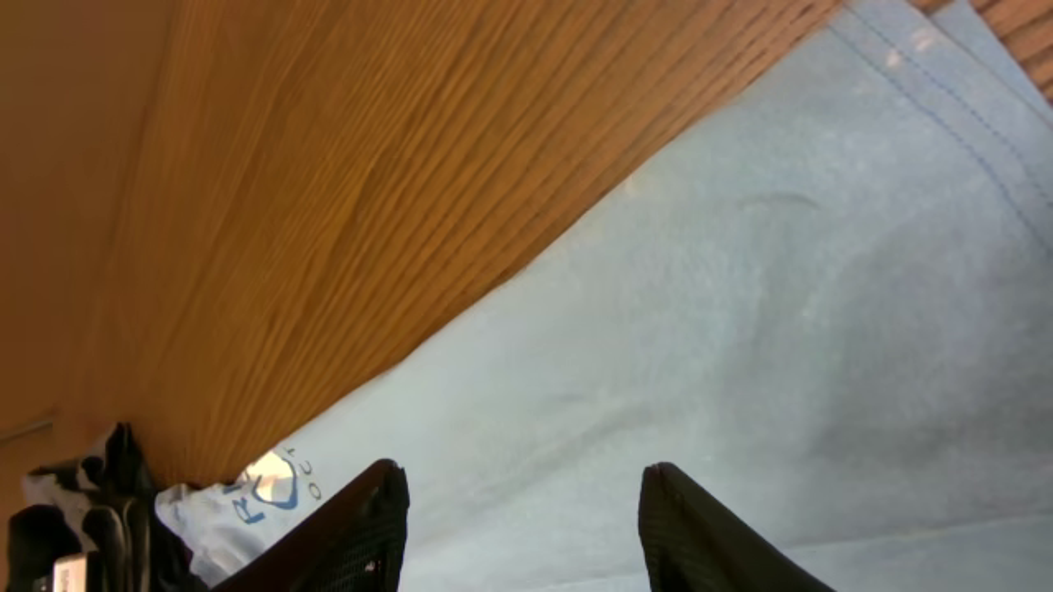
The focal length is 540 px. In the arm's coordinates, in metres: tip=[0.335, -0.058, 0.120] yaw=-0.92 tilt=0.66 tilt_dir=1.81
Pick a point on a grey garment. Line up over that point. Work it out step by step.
Grey garment: pixel (774, 329)
Where the gripper would land: (724, 338)
Offset right in the picture ≈ 0.017 m
Offset up in the picture ≈ 0.006 m
Picture right, in the arm's axes = (cos(yaw), sin(yaw)) = (cos(-0.92), sin(-0.92)) = (0.606, -0.796)
Picture up, in the arm's axes = (-sin(yaw), cos(yaw)) = (0.796, 0.606)
Move = offset right × picture right + offset up × picture up = 0.017 × (0.606, -0.796) + 0.006 × (0.796, 0.606) = (0.015, -0.010) m
Target = tip + move = (0.335, -0.058) + (0.015, -0.010) = (0.350, -0.068) m
Length of the move = √(0.015² + (-0.010)²) = 0.018 m
Already lined up (within 0.02 m)? 0.018 < 0.02, so yes
